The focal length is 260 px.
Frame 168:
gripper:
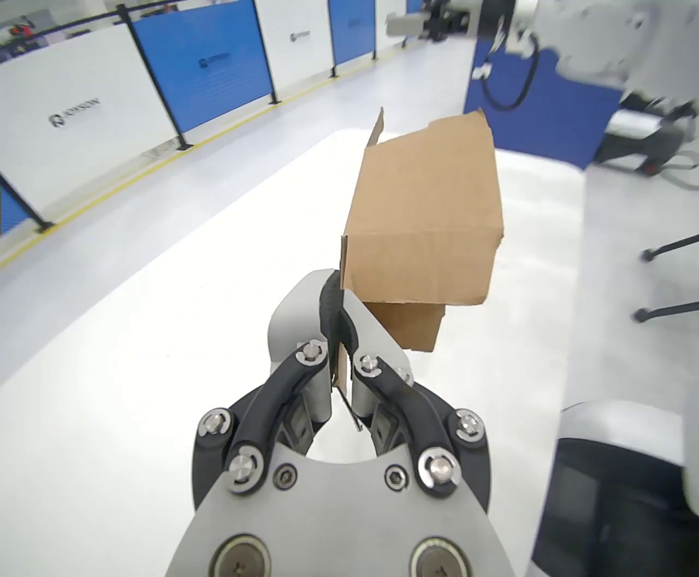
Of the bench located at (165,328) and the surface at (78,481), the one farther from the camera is the bench located at (165,328).
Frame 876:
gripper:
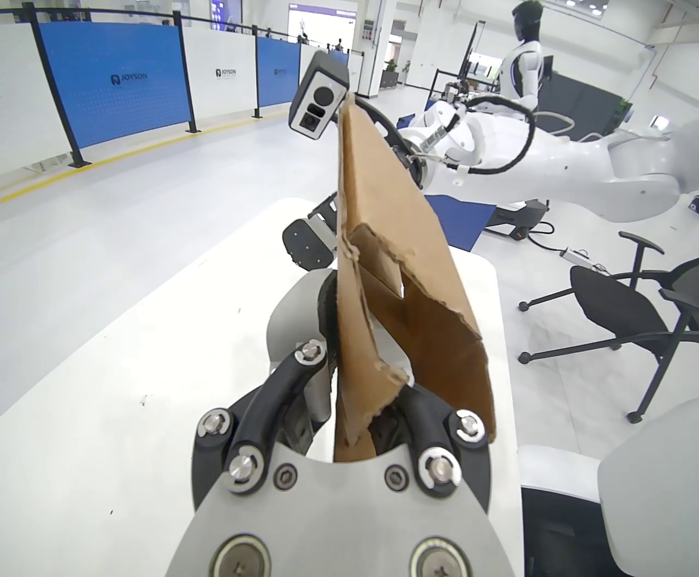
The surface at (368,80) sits 5.201 metres from the camera.
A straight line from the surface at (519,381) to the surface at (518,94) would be 1.924 metres long.
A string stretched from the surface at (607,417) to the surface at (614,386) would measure 0.251 metres.
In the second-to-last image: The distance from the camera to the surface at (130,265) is 1.459 metres.
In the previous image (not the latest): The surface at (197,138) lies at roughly 2.636 metres from the camera.
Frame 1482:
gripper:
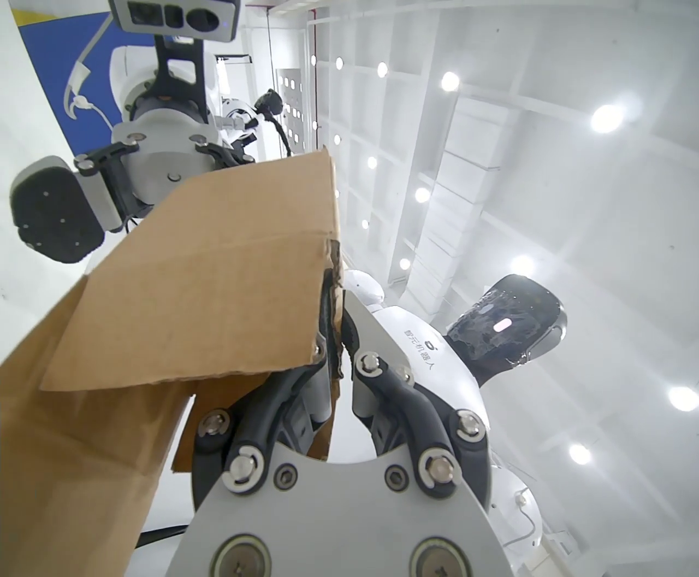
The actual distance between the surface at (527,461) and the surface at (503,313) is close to 5.066 metres.
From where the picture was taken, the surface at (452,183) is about 4.284 metres away.
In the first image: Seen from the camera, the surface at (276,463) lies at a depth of 0.062 metres.
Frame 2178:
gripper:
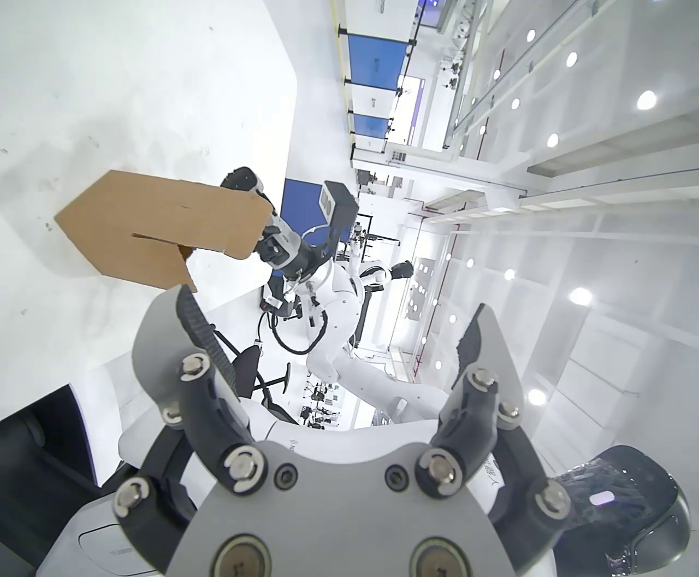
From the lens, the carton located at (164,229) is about 0.220 metres away.
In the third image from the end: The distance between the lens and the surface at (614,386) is 1.280 metres.
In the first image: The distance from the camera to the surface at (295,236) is 0.439 metres.
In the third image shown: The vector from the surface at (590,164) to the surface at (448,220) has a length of 1.904 metres.
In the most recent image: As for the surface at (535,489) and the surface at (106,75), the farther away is the surface at (106,75).
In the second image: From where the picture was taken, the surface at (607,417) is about 1.138 metres away.
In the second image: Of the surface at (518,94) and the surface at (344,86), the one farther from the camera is the surface at (518,94).
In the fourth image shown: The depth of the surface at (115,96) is 0.238 metres.
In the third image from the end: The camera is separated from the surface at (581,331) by 1.549 metres.
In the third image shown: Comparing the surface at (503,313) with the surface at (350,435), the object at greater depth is the surface at (503,313).
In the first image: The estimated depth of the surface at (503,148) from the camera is 1.239 metres.
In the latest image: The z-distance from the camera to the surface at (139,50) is 0.247 metres.
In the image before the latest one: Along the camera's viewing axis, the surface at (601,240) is 2.848 metres out.
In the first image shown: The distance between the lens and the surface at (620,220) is 1.345 metres.
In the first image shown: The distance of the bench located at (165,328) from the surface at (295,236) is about 0.234 metres.
